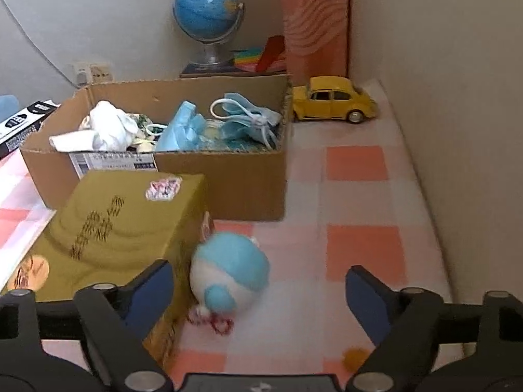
<question>If they were exactly equal in size, which would fill less of the frame: the globe or the blue-and-white plush toy?</question>
<answer>the globe</answer>
<question>If I tell you to grab whichever is farther left in the image, which do you take, the blue-and-white plush toy or the yellow toy car?</question>
<answer>the blue-and-white plush toy</answer>
<question>Suppose a life-size photo of the blue-and-white plush toy is scaled to the real-world size of the globe. Does it get reduced?</question>
<answer>no</answer>
<question>Adding atmospheric haze in post, where far objects fade toward gray, which of the yellow toy car or the blue-and-white plush toy would fade more toward gray?</question>
<answer>the yellow toy car</answer>
<question>If someone claimed the globe is smaller than the blue-and-white plush toy, would they be in error?</question>
<answer>yes</answer>
<question>After rotating the image a quarter turn to the left, would the yellow toy car sit above or below the globe?</question>
<answer>above</answer>
